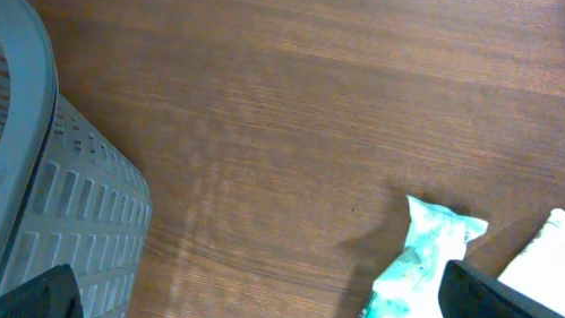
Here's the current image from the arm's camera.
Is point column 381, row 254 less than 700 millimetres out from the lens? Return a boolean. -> true
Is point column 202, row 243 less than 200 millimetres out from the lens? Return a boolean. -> false
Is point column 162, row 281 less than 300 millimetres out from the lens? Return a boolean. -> false
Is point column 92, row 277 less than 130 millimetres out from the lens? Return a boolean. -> false
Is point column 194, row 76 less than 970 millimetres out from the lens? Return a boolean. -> true
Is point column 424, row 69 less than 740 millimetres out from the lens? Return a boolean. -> true
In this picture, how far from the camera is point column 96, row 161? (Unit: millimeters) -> In this image, the depth of point column 96, row 161 is roughly 249 millimetres.
